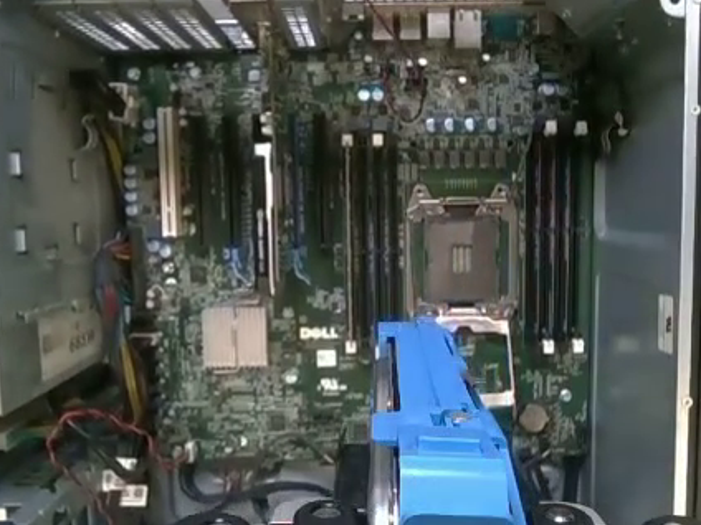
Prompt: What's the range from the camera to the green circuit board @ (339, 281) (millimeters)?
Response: It's about 457 millimetres away.

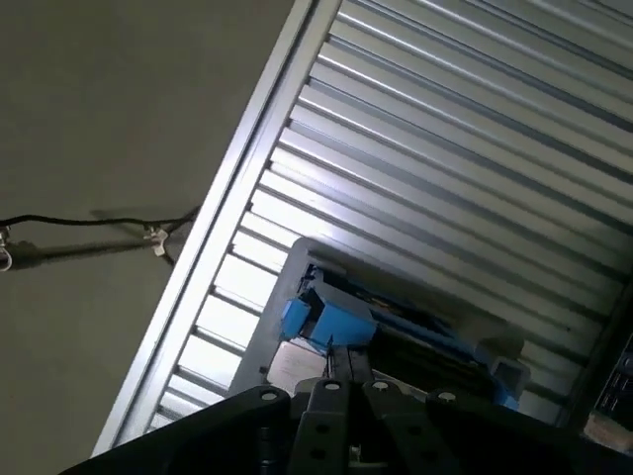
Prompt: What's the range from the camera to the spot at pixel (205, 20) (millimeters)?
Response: It's about 1043 millimetres away.

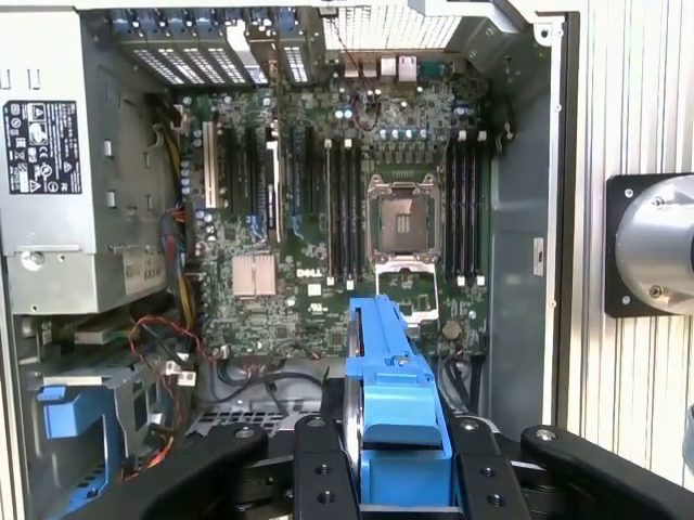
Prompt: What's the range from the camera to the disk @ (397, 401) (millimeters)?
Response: It's about 102 millimetres away.

